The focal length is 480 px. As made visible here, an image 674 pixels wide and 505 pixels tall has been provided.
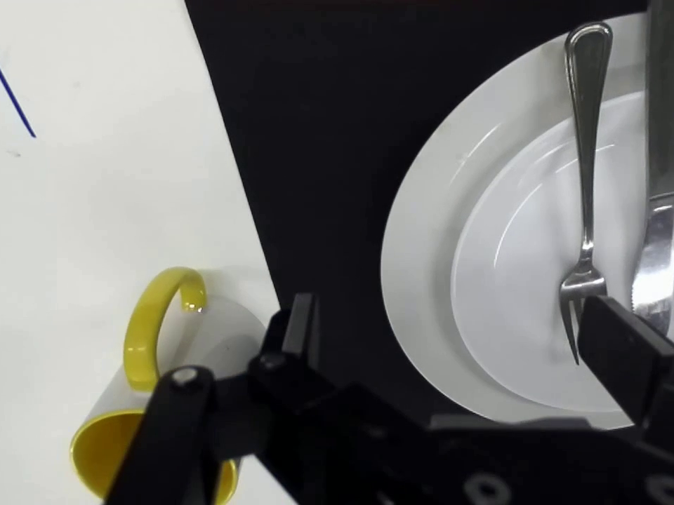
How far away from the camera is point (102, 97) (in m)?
0.251

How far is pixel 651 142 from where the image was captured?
213 mm

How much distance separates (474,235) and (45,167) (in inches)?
9.32

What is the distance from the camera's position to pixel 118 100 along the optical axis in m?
0.251

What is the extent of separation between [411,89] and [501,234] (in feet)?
0.292

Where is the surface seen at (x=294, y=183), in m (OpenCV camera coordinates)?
(-0.023, -0.038, 0.265)

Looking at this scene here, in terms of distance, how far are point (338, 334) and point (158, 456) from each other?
0.231 metres

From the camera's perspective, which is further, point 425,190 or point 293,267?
point 293,267

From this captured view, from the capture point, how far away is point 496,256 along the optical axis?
258mm

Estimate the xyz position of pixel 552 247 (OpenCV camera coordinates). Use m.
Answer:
(0.118, -0.003, 0.258)

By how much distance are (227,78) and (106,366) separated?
0.719ft

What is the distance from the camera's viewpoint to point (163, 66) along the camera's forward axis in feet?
0.794

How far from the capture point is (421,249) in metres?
0.254

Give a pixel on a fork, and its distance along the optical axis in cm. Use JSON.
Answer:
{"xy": [586, 176], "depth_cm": 22.2}

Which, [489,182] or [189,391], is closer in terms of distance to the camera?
[189,391]

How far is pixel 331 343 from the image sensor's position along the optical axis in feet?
1.039

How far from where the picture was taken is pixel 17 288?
1.022 ft
